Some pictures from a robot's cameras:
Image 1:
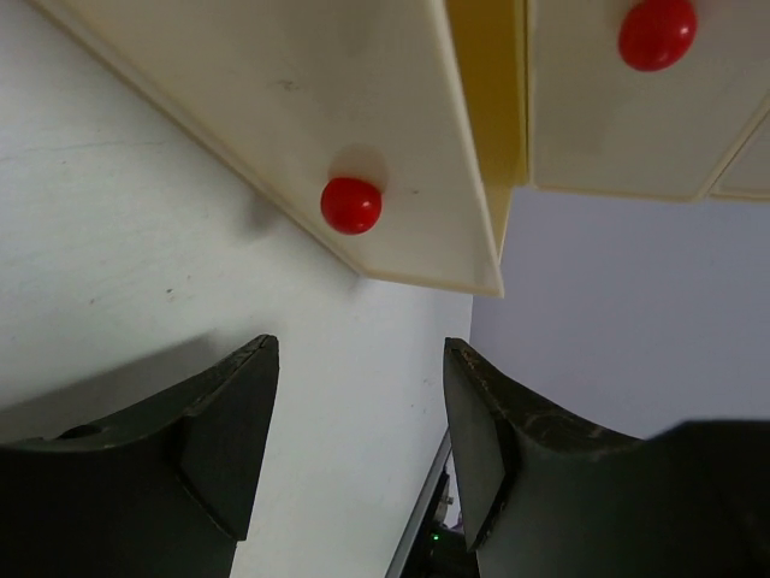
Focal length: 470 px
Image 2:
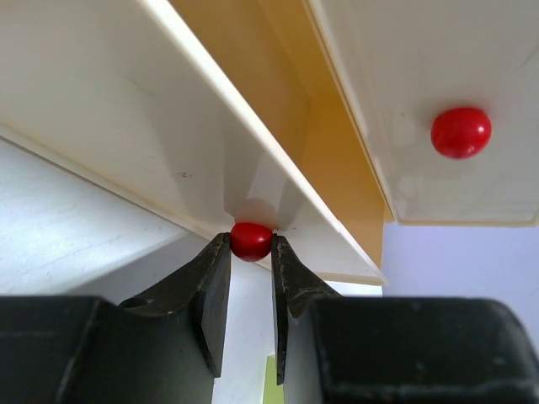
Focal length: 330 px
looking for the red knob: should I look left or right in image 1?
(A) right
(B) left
(A) right

